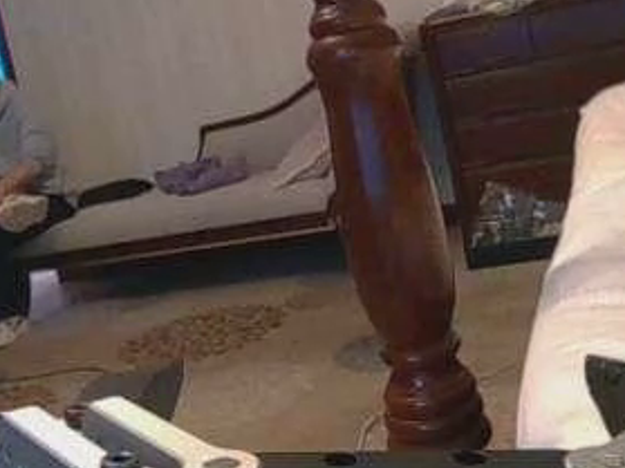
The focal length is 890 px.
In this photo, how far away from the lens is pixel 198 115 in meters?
3.98

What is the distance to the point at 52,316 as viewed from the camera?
358.3 cm

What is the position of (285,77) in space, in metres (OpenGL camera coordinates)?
(-0.113, 0.686, -3.820)

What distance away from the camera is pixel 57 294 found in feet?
13.05

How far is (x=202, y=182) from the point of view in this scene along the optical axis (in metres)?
3.64

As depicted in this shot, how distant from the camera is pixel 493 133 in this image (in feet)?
10.37

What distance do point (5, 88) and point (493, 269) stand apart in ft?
6.71

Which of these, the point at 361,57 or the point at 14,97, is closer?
the point at 361,57

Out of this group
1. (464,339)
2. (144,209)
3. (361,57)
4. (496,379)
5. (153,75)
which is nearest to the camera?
(361,57)

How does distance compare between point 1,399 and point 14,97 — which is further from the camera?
point 14,97

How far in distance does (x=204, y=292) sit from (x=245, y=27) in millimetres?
1181

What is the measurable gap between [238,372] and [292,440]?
0.54 m

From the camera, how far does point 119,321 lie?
333.3 cm

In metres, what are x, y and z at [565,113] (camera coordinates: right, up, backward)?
(0.896, 0.429, -3.070)

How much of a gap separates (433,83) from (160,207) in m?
1.15

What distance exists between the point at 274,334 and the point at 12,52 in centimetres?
223.9

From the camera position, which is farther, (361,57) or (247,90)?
(247,90)

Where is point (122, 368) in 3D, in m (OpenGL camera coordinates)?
(-0.584, -0.411, -2.781)

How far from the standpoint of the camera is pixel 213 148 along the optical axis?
391.1 centimetres

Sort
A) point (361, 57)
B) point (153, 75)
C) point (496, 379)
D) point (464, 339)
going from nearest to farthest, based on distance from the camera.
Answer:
point (361, 57)
point (496, 379)
point (464, 339)
point (153, 75)

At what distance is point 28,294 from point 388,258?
9.433ft

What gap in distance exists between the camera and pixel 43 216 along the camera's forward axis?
3.29 m

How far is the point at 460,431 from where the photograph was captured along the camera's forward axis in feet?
2.74
